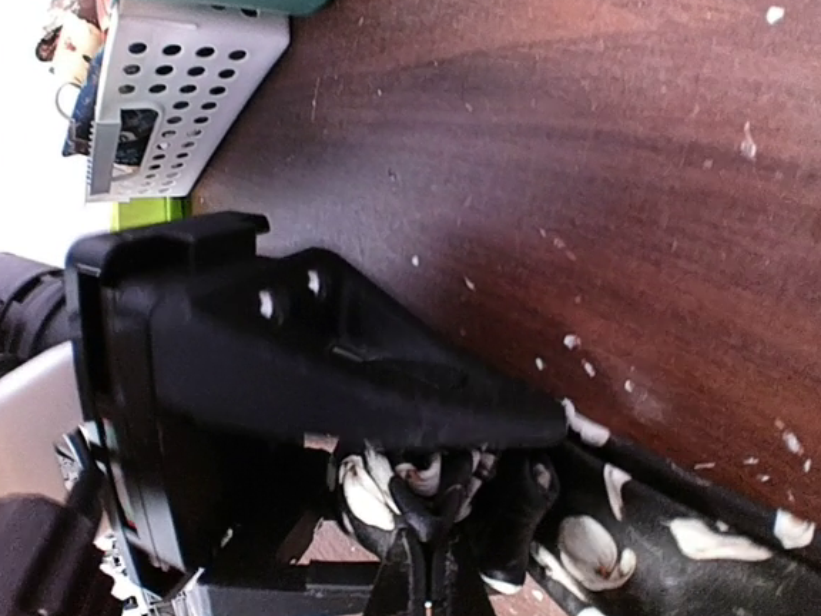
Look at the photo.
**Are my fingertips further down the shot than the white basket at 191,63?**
Yes.

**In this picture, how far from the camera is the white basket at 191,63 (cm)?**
Somewhere near 18.3 cm.

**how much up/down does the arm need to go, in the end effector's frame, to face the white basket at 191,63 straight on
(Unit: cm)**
You need 10.6 cm up.

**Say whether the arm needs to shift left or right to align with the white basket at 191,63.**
The white basket at 191,63? left.

